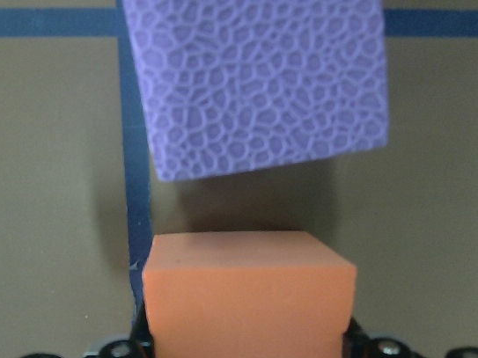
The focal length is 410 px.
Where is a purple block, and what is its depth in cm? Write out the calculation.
Position in the image: (253, 85)
Opposite edges: (141, 90), (385, 75)
Size in the image = sqrt((385 - 141)**2 + (90 - 75)**2) = 244 px
True size ~ 5.7 cm
Depth = focal length * true size / size in the image = 410 * 5.7 / 244 = 9.6 cm
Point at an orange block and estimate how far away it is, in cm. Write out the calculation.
Position in the image: (249, 308)
Opposite edges: (150, 326), (346, 326)
Size in the image = 346 - 150 = 196 px
True size ~ 5.7 cm
Depth = focal length * true size / size in the image = 410 * 5.7 / 196 = 11.9 cm
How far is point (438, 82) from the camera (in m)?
0.161
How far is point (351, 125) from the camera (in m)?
0.099
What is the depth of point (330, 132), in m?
0.099
